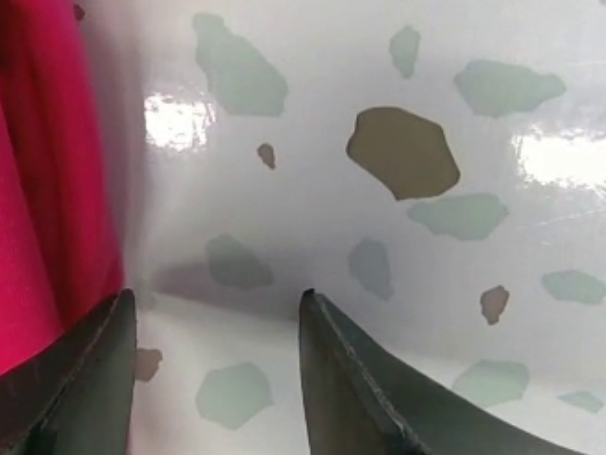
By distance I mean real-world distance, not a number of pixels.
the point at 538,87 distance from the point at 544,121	0.6 centimetres.
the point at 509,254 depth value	14.1 centimetres.
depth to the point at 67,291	14.4 centimetres.
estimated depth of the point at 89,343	10.7 centimetres.
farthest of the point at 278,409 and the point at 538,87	The point at 278,409.
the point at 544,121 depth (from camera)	12.9 centimetres.
